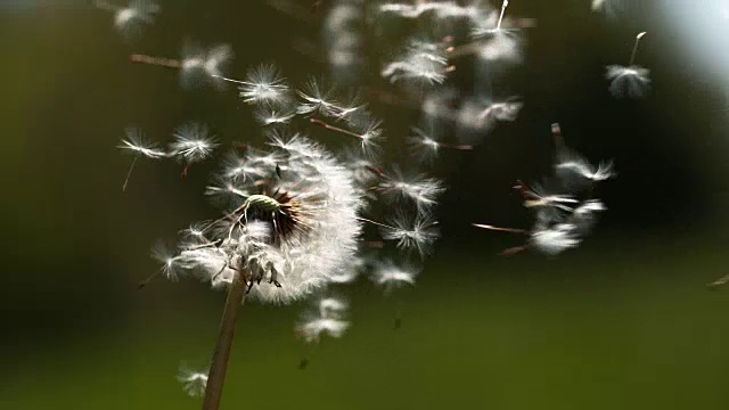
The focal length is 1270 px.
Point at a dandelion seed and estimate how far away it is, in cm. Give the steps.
Location: (541, 238)
Opposite edges: (473, 224), (579, 240)
Apparent size = sqrt((579 - 473)**2 + (240 - 224)**2) = 107 px
Actual size ~ 1.4 cm
Depth = focal length * actual size / apparent size = 1270 * 1.4 / 107 = 16.6 cm
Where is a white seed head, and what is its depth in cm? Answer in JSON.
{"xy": [412, 232], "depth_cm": 16.3}
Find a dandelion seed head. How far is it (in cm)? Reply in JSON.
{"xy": [418, 65], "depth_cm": 16.9}
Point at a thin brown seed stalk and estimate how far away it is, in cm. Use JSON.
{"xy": [156, 60], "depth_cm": 18.9}
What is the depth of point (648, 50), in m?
0.193
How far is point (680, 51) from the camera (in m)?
0.193
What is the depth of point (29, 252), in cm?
21.6
